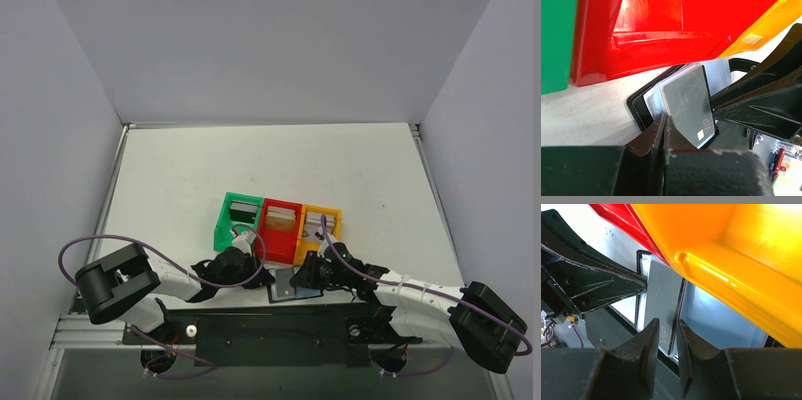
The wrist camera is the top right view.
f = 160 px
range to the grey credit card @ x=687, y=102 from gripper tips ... 2.9 cm
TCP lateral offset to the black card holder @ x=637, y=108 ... 2.2 cm to the left
